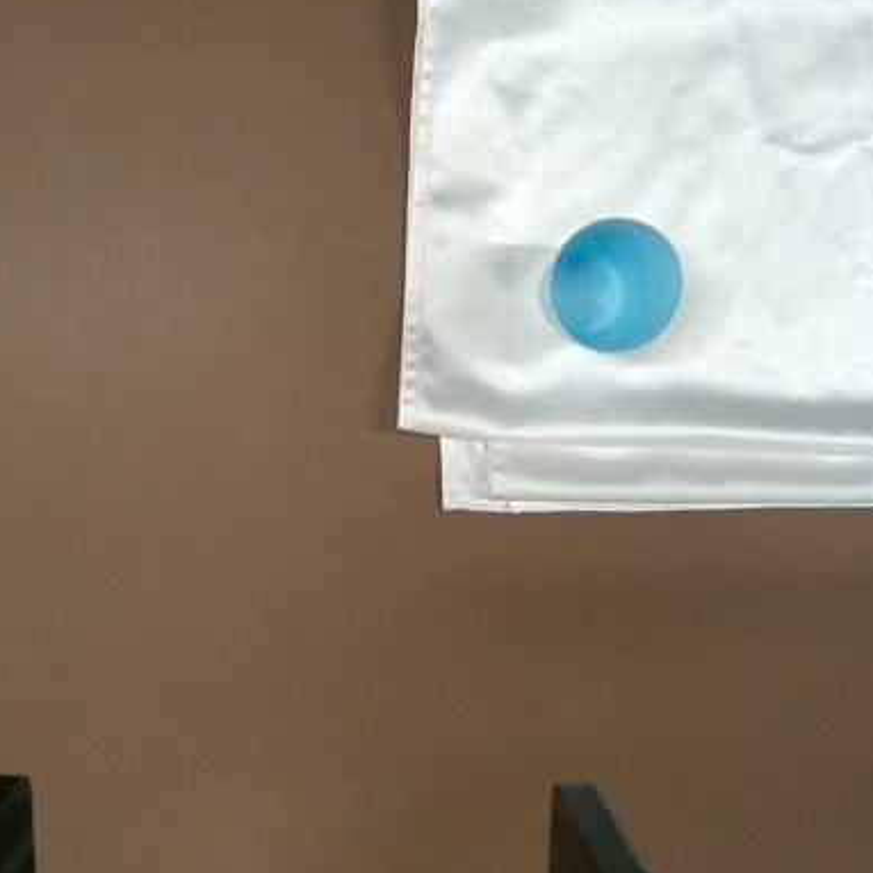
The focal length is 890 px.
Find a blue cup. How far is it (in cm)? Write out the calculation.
Location: (618, 270)
Edge pixels: (615, 219), (615, 352)
Size in the image = 352 - 219 = 133 px
True size ~ 7.9 cm
Distance from the camera = focal length * true size / size in the image = 890 * 7.9 / 133 = 52.9 cm
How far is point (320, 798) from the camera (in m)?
0.632
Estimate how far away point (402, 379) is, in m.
0.581
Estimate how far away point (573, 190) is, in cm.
56.9
